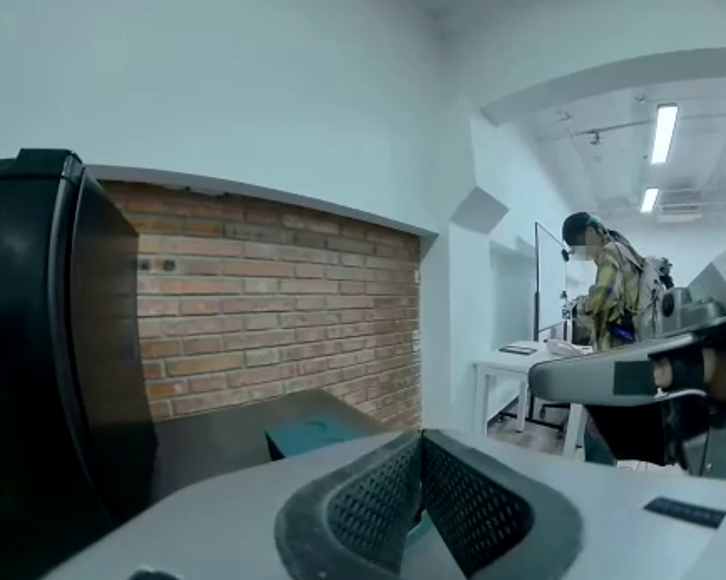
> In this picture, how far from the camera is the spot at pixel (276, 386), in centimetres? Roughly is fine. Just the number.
85
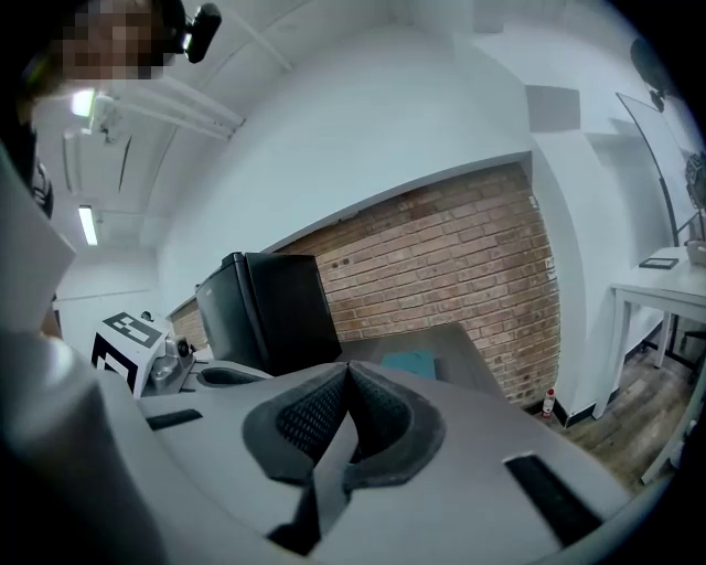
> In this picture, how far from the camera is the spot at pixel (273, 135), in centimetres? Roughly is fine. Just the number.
92
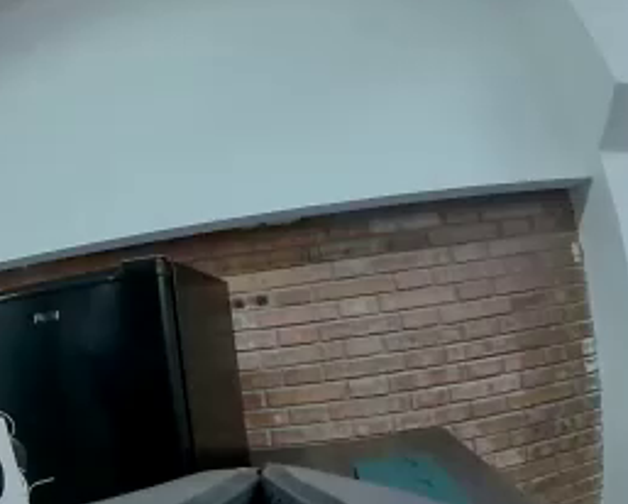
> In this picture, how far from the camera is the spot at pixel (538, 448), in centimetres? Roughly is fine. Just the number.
99
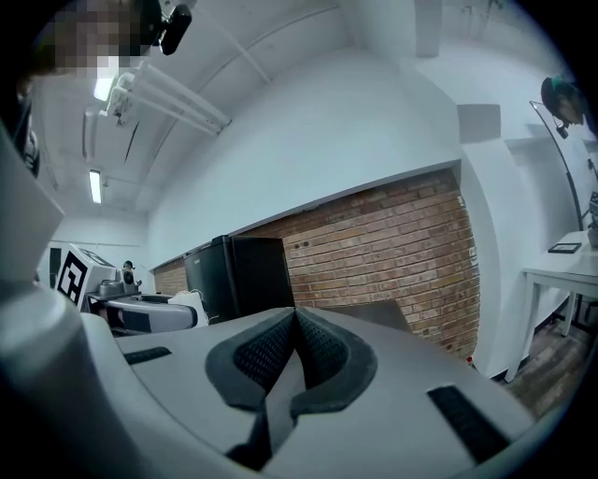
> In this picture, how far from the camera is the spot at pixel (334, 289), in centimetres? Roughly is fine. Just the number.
85
